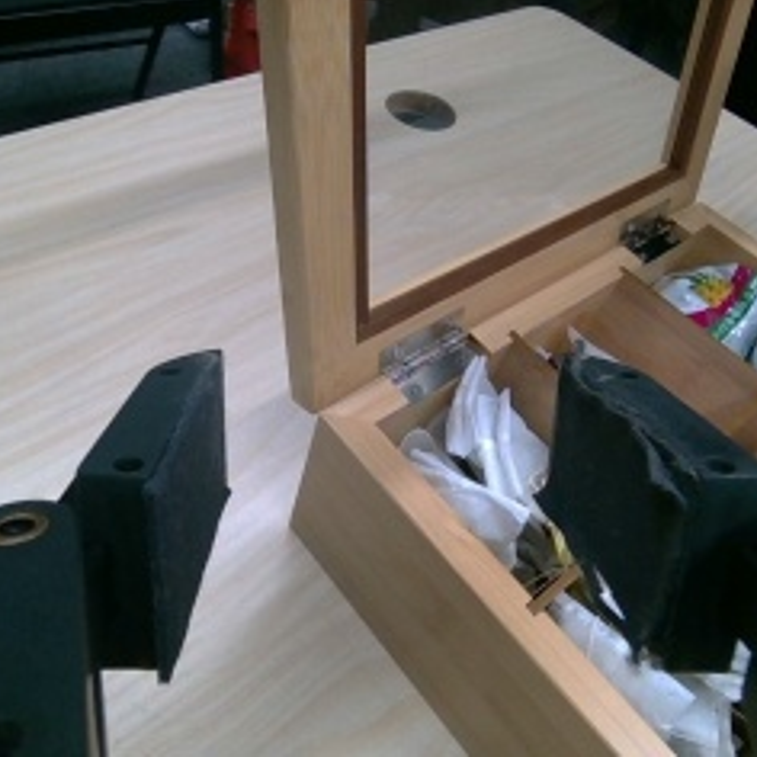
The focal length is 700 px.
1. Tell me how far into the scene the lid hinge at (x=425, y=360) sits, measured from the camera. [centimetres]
Estimated at 23.1 centimetres.
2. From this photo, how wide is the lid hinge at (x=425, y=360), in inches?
Best guess: 0.8 inches.
